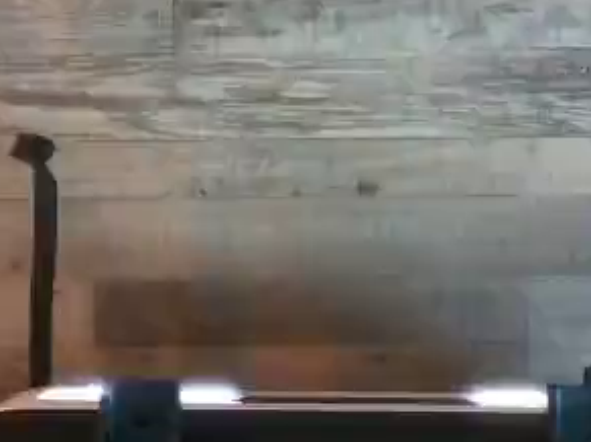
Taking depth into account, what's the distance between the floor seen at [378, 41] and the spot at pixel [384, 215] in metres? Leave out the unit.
0.141
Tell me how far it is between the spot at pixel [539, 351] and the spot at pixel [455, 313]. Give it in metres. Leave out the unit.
0.073
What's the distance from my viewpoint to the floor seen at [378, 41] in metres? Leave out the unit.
0.992
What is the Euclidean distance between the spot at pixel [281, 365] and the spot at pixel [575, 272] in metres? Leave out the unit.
0.249
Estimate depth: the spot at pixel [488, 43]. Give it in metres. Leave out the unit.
0.991
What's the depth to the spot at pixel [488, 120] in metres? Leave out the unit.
0.990
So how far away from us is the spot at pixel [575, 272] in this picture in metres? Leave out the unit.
0.988
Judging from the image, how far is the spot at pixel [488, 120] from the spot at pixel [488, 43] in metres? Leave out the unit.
0.062
